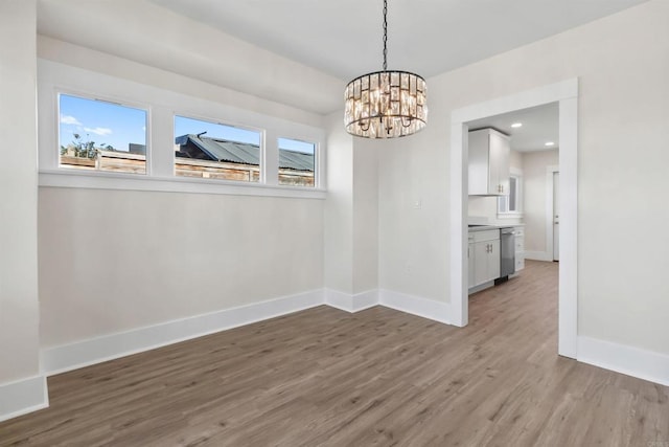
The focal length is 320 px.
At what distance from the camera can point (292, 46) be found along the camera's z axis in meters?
2.99

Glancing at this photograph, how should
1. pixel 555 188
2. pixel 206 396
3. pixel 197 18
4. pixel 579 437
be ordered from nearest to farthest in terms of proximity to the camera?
1. pixel 579 437
2. pixel 206 396
3. pixel 197 18
4. pixel 555 188

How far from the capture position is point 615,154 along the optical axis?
2.45 metres

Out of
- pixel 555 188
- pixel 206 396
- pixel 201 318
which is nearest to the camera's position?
pixel 206 396

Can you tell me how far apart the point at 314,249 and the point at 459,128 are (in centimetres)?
220

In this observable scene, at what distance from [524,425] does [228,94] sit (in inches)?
142

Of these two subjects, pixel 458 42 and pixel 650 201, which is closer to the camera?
pixel 650 201

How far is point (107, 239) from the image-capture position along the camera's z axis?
2625 mm

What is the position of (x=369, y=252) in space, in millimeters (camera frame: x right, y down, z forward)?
(447, 373, 4109)

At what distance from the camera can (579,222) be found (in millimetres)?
2613

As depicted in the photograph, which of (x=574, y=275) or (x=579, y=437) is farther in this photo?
(x=574, y=275)

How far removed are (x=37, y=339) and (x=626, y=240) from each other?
4086 millimetres

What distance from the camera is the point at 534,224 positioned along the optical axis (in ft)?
25.7

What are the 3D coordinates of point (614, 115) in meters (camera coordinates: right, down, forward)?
(2.13, -0.82, 2.45)

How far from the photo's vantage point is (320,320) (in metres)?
3.58

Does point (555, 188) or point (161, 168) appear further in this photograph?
point (555, 188)

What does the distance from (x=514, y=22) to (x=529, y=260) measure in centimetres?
671

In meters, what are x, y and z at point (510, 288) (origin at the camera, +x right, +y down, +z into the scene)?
(2.76, 1.02, 5.05)

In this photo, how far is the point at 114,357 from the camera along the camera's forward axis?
2623mm

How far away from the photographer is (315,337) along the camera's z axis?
311 cm

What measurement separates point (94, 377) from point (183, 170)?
1.81m

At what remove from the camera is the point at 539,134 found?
19.5ft

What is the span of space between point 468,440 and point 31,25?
346cm
